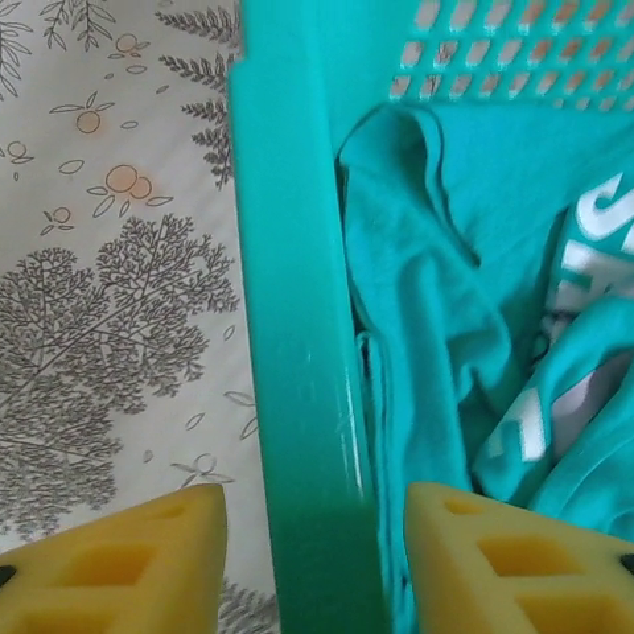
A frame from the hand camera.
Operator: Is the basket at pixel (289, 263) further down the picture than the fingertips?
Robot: no
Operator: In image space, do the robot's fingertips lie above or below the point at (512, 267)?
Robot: below
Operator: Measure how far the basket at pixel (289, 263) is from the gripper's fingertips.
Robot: 0.044 m
